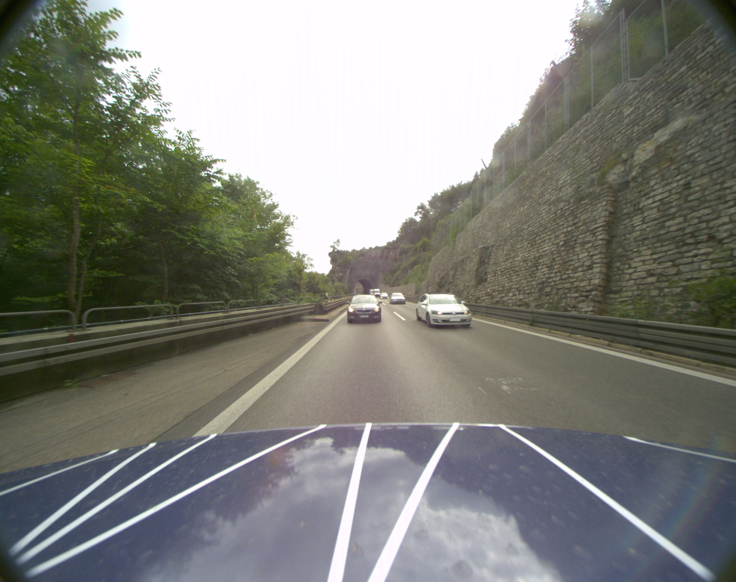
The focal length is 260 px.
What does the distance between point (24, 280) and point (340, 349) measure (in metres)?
8.70

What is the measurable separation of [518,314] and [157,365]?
497 inches

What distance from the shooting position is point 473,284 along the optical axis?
18222mm

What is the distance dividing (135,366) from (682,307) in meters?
12.3

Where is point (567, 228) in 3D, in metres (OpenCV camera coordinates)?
(7.68, -2.55, 10.03)

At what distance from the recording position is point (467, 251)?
74.8ft

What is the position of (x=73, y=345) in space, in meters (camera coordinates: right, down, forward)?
(-5.27, 0.91, 4.60)

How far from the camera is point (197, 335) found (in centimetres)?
714

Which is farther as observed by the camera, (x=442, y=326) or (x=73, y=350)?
(x=442, y=326)

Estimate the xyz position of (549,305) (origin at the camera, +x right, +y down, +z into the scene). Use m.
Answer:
(6.66, 0.41, 9.53)

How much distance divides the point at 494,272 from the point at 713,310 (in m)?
9.98

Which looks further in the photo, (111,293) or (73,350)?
(111,293)

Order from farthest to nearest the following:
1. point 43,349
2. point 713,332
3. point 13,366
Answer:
point 713,332
point 43,349
point 13,366

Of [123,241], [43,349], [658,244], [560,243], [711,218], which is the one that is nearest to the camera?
[43,349]

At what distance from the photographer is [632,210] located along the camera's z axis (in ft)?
25.9

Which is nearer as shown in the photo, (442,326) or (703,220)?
(703,220)

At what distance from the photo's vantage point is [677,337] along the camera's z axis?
540 cm

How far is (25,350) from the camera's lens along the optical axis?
4016 mm

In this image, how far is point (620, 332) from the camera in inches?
260

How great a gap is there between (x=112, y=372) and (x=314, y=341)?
4.99 m

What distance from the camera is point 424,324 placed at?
41.6ft

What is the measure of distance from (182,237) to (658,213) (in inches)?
613

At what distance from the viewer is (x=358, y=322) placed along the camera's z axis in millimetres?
14151
